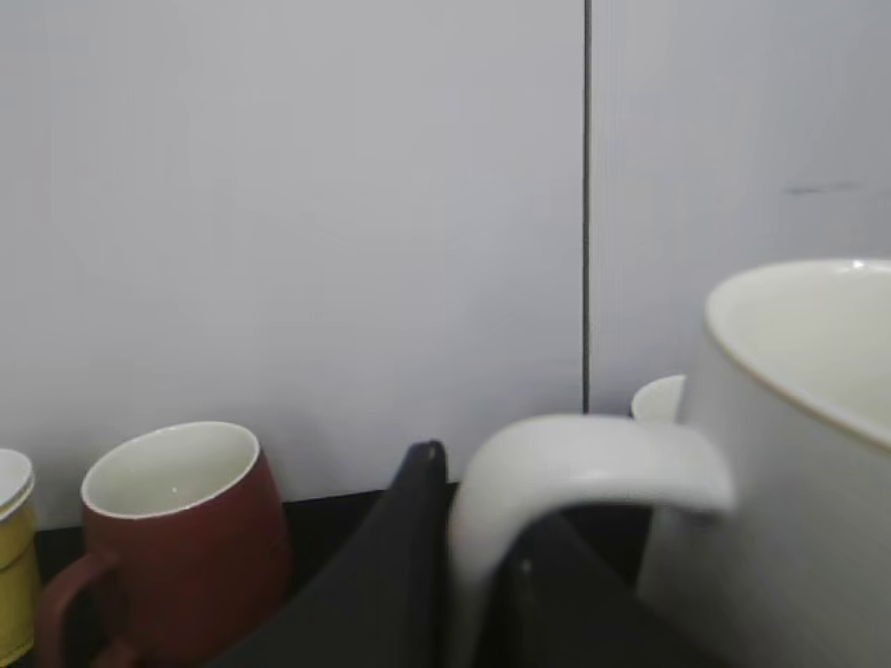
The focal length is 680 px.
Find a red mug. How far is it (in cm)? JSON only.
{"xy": [173, 537], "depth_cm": 28.7}
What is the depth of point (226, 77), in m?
0.356
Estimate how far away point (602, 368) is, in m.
0.445
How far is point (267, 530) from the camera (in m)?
0.332
